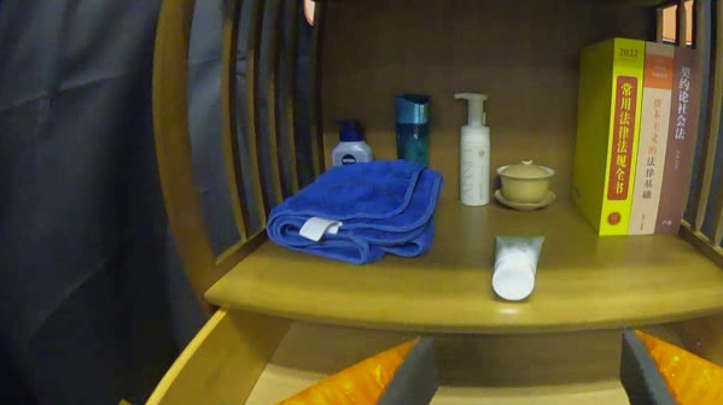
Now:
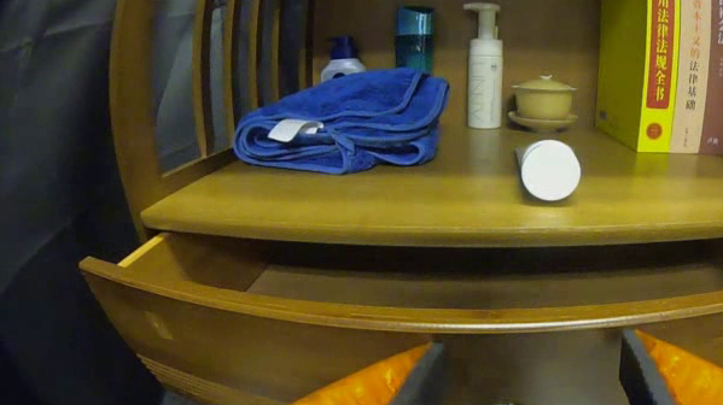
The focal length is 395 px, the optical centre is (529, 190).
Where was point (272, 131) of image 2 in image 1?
[302, 229]
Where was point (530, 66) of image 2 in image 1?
[514, 148]
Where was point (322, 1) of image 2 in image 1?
[328, 77]
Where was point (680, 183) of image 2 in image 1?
[626, 273]
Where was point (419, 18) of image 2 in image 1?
[416, 108]
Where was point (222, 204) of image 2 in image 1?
[271, 290]
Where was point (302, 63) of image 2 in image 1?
[314, 139]
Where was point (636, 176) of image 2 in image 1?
[591, 267]
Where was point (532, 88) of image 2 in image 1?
[514, 175]
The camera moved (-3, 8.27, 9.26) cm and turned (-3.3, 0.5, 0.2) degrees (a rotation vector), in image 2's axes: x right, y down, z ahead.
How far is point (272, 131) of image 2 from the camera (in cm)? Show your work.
Same point in image 1: (302, 229)
Lens distortion: too large to triangulate
Depth by eye ≈ 27.3 cm
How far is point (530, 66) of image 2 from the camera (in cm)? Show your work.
Same point in image 1: (514, 148)
Lens distortion: too large to triangulate
Depth by eye ≈ 52.7 cm
